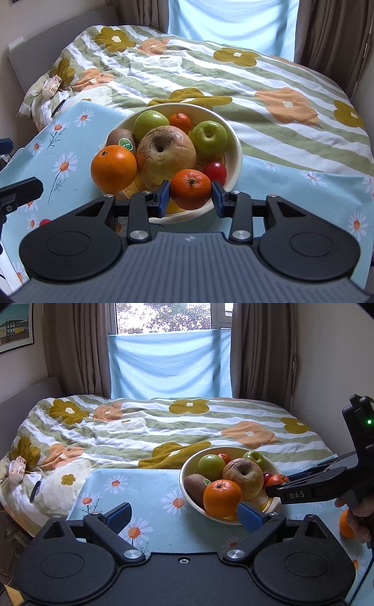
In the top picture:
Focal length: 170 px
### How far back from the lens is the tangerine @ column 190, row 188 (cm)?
roughly 12.4 cm

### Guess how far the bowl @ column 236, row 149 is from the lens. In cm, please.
roughly 22.2 cm

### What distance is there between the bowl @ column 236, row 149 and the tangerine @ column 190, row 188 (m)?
roughly 0.117 m

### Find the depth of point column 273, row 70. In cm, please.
roughly 78.3 cm

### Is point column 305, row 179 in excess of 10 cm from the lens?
yes

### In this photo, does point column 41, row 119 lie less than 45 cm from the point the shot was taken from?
no

